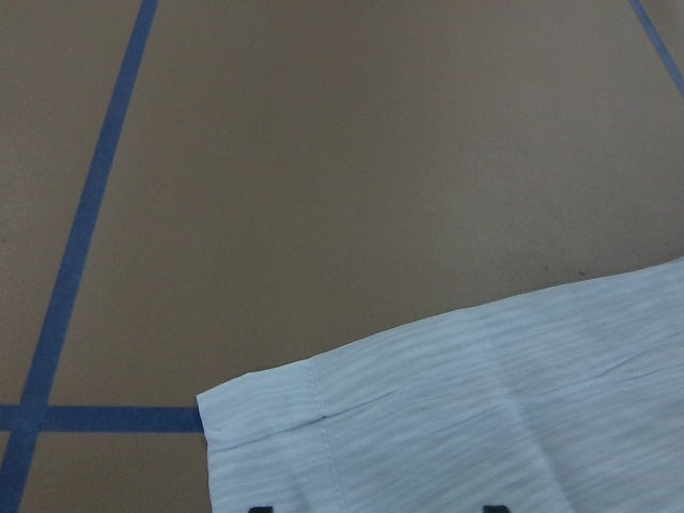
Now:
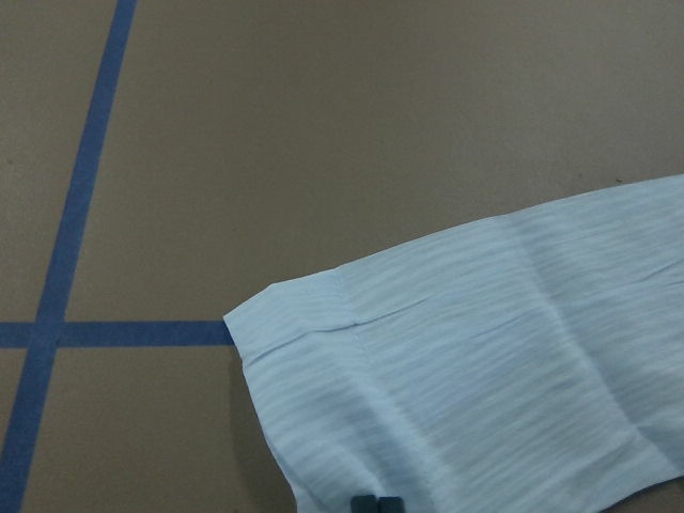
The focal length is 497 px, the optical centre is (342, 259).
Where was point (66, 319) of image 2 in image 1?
[50, 402]
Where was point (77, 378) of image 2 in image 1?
[56, 464]
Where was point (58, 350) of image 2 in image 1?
[40, 434]
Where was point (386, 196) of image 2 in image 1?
[362, 284]
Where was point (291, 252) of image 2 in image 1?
[268, 340]
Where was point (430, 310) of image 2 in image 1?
[396, 403]
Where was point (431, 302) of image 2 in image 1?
[397, 395]
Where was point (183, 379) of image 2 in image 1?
[157, 468]
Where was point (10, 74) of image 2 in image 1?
[10, 147]
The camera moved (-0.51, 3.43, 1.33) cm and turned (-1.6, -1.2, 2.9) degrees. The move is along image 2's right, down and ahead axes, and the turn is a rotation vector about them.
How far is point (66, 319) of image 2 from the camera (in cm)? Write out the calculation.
Same point in image 1: (50, 402)
Lens distortion: small
With the camera's turn undone = (50, 402) rotated by (1.6, 1.2, -2.9) degrees = (73, 400)
Disparity in y = 400 − 319 = 81 px
Pixels from centre = 400 − 259 = 141 px
Depth = (focal length × move down − pixels from centre × move ahead) / disparity = (497 × 3.43 − 141 × 1.33) / 81 = (1704.71 − 187.53) / 81 = 1517.18 / 81 = 18.7 cm
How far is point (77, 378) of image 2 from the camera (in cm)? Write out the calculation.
Same point in image 1: (56, 464)
Lens distortion: small
With the camera's turn undone = (56, 464) rotated by (1.6, 1.2, -2.9) degrees = (83, 459)
Disparity in y = 459 − 378 = 81 px
Pixels from centre = 459 − 259 = 200 px
Depth = (focal length × move down − pixels from centre × move ahead) / disparity = (497 × 3.43 − 200 × 1.33) / 81 = (1704.71 − 266) / 81 = 1438.71 / 81 = 17.8 cm
